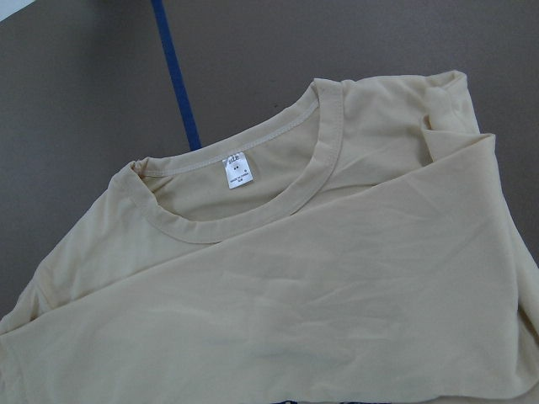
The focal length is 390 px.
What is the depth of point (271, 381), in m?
0.28
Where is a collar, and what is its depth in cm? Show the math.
Location: (252, 224)
Edge pixels: (146, 217), (342, 128)
Size in pixels = sqrt((342 - 146)**2 + (217 - 128)**2) = 215 px
Physical size ~ 17.4 cm
Distance = focal length * physical size / size in pixels = 390 * 17.4 / 215 = 31.6 cm
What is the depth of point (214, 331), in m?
0.29
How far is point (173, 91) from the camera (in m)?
0.34
